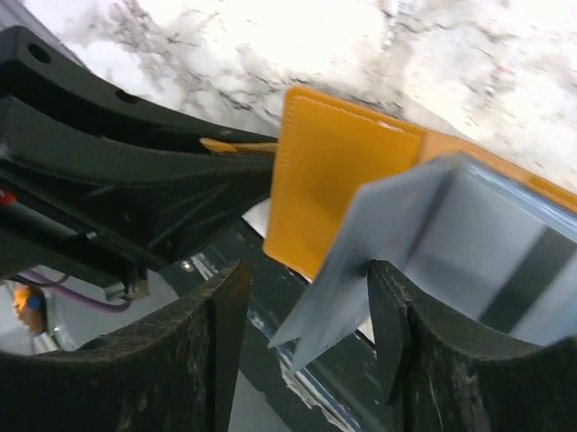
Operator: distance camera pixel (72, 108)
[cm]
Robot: 15.6
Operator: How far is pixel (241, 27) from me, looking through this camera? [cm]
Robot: 21.7
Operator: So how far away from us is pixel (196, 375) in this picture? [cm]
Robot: 8.8
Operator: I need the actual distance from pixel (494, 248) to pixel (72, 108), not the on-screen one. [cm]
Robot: 17.1
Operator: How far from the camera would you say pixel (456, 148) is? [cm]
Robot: 14.7
